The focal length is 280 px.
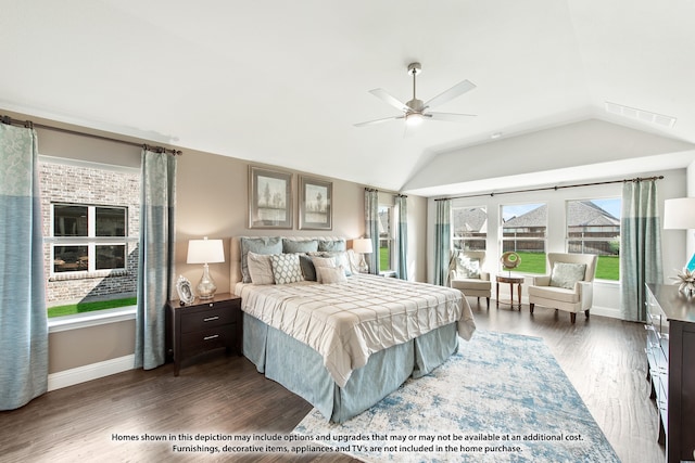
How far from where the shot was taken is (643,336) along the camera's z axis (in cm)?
377

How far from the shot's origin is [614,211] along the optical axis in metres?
4.91

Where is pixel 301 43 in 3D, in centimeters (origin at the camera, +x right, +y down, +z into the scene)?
(-38, -156, 230)

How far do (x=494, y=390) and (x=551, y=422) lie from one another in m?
0.45

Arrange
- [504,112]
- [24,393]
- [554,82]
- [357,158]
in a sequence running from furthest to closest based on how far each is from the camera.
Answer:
[357,158]
[504,112]
[554,82]
[24,393]

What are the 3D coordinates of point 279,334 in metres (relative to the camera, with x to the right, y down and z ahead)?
(-0.64, 0.97, 2.59)

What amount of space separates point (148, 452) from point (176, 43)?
298cm

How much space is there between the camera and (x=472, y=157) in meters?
4.97

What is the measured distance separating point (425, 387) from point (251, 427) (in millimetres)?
1493

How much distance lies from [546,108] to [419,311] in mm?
3123

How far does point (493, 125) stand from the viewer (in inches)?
160

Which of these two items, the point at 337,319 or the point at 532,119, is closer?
the point at 337,319

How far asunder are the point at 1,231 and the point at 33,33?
1495 millimetres

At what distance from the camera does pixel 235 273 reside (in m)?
3.54

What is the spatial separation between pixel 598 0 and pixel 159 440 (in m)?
3.95

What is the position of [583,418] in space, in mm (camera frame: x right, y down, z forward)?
(1786, 1412, 2092)

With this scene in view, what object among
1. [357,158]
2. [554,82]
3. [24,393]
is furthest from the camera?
[357,158]

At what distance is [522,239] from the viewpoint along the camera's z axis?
5801 millimetres

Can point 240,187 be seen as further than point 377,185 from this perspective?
No

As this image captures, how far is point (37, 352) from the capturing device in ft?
7.65

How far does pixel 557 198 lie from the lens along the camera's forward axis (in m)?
5.32

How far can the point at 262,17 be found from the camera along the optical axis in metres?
2.01

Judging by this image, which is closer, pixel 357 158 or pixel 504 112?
pixel 504 112
